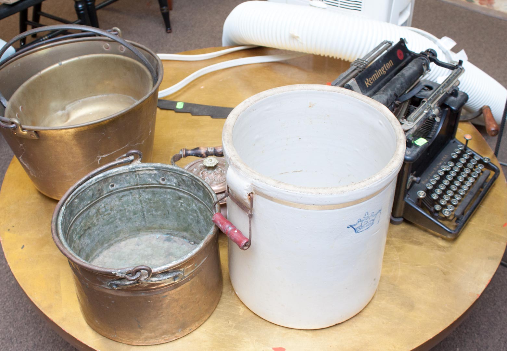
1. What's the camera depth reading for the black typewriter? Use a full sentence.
Looking through the camera, the black typewriter is about 1.63 m away.
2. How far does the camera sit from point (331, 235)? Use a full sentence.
Point (331, 235) is at a depth of 1.19 m.
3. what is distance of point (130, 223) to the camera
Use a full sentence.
In this image, the depth of point (130, 223) is roughly 1.49 m.
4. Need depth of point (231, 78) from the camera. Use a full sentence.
Along the camera's viewing axis, point (231, 78) is 2.02 m out.
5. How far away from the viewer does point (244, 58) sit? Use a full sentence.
The estimated depth of point (244, 58) from the camera is 2.06 m.
